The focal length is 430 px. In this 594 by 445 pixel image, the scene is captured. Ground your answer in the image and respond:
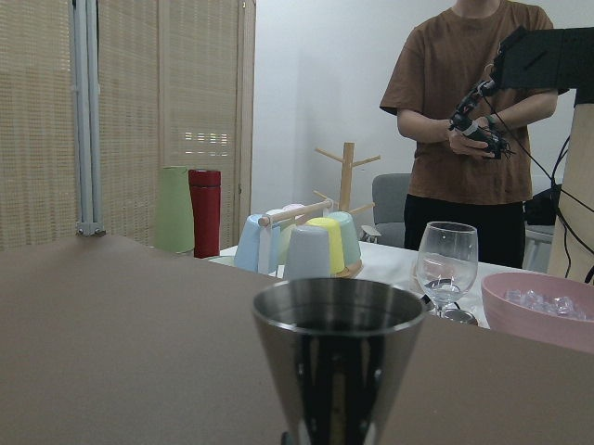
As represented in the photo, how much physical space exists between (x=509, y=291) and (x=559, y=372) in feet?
1.052

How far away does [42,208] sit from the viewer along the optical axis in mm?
1186

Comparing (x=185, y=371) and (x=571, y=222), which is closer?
(x=185, y=371)

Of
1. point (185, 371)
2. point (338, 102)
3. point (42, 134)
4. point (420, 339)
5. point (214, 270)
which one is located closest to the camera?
point (185, 371)

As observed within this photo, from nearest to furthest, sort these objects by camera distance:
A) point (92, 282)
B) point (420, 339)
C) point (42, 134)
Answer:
point (420, 339) < point (92, 282) < point (42, 134)

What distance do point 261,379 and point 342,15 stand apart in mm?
2480

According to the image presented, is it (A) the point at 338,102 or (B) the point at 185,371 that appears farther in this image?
(A) the point at 338,102

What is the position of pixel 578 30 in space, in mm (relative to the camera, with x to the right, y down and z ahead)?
(573, -398, 873)

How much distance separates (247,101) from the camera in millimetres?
1972

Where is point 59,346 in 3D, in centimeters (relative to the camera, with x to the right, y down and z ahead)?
(-21.6, 11.0, 39.1)

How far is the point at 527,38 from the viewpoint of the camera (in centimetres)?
92.4

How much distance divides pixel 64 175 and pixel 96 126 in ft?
1.893

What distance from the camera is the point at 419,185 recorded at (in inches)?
58.66

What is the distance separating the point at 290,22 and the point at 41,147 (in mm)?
1845

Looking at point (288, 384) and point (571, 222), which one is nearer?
point (288, 384)

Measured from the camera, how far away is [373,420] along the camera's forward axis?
0.507ft

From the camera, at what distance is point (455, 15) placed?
136.1cm

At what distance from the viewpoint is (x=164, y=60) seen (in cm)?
152.2

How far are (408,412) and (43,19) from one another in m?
1.266

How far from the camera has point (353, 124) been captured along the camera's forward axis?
252.4 cm

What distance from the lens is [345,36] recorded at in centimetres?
245.2

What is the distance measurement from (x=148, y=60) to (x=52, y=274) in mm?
1094

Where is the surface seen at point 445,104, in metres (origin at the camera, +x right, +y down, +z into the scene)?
(0.475, -0.389, 1.390)
